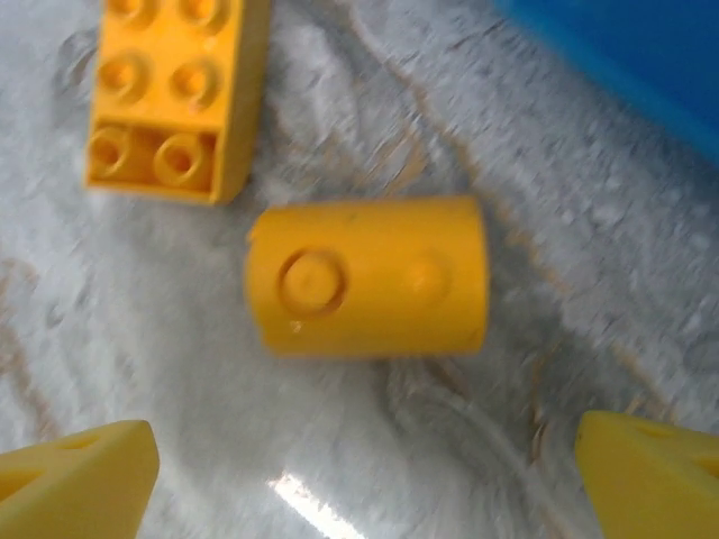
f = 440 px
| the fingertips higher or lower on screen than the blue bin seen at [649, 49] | lower |
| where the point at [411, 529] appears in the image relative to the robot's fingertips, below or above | below |
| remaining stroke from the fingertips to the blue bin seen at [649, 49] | 1 centimeter |
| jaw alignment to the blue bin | 5 centimeters right; 7 centimeters up |
